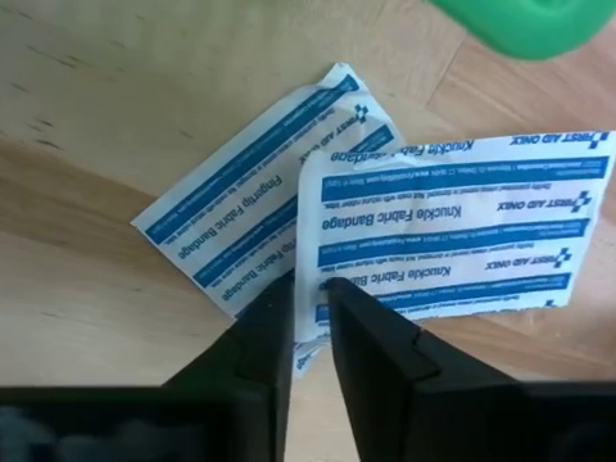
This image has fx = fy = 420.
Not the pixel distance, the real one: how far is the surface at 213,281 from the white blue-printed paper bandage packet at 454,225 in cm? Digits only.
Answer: 6.3
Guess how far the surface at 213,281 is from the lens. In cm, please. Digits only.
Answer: 10.2
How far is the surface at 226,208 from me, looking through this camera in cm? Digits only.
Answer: 9.6
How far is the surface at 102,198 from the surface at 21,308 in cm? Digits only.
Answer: 3.2
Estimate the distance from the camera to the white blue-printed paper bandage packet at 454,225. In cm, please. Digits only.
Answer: 11.0
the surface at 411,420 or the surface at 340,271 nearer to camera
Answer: surface at 411,420
